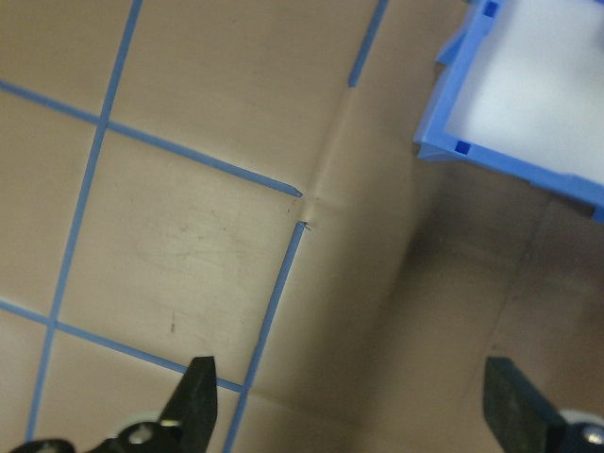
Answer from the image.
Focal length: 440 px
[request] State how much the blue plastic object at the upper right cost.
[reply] Can't tell from the photo.
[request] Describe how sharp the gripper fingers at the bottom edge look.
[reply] Blurry and out of focus.
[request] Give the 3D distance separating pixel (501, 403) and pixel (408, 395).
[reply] 392 millimetres.
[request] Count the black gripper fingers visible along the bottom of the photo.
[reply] There are two black gripper fingers.
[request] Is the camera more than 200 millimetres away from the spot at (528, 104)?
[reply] Yes.
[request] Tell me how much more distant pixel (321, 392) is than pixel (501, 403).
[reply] 370 millimetres.
